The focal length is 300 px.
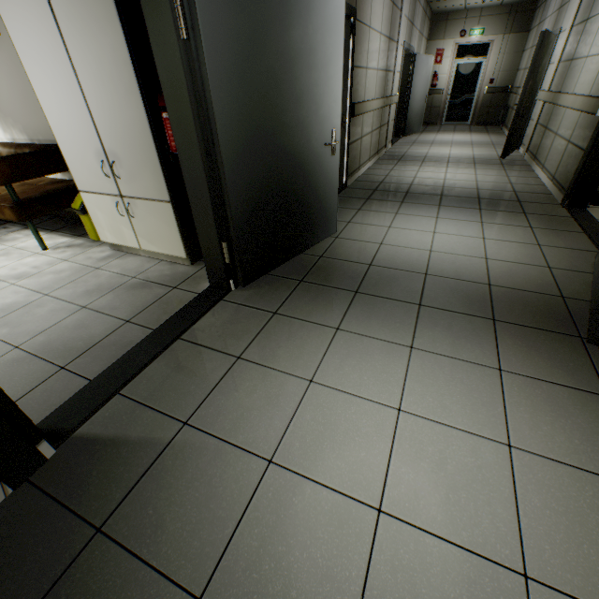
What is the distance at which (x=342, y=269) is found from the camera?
111 inches

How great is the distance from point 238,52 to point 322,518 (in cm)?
249

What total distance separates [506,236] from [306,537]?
11.4 ft

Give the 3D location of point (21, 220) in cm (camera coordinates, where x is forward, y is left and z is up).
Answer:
(312, 289, 82)

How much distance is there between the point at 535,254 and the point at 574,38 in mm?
5038

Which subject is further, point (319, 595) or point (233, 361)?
point (233, 361)

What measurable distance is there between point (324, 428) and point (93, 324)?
1.90m

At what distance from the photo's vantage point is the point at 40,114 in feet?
11.2

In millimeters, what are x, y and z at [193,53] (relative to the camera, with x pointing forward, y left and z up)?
(1676, 594, 1375)

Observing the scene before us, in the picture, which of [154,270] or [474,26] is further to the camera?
[474,26]

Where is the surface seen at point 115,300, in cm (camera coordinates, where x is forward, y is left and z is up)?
(251, 154, -1)

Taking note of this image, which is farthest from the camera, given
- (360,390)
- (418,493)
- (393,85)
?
(393,85)

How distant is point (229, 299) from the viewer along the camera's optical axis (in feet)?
8.11

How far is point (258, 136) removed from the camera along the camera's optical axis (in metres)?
2.14

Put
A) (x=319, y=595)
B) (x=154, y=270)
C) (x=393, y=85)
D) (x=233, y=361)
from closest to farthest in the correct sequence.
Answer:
(x=319, y=595), (x=233, y=361), (x=154, y=270), (x=393, y=85)

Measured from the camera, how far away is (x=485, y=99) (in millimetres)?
10797

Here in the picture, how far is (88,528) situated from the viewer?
1193 millimetres

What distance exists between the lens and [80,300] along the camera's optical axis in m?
2.53

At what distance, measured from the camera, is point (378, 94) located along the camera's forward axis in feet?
19.1

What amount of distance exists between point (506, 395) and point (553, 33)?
8747 millimetres

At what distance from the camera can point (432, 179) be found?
17.4 feet

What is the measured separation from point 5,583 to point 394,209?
4.45 meters

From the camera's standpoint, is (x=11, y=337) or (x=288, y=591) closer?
(x=288, y=591)
